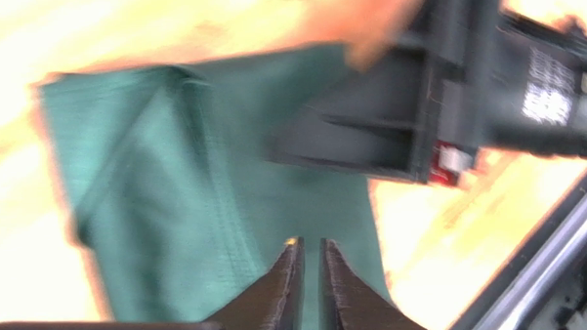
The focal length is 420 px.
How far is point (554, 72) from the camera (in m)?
0.183
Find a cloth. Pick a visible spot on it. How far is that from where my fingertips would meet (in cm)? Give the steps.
Where the fingertips would meet: at (311, 248), depth ≈ 14.9 cm
Cloth: at (190, 209), depth ≈ 23.1 cm
Forward = object depth - fingertip depth = 23.1 - 14.9 = 8.2 cm
Right of the fingertips ≈ -6.7 cm
Down from the fingertips ≈ -1.1 cm
Straight-line distance = sqrt(forward^2 + right^2 + down^2) = sqrt(8.2^2 + (-6.7)^2 + (-1.1)^2) = 10.6 cm
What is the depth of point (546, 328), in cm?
34.8
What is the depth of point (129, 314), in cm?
22.1
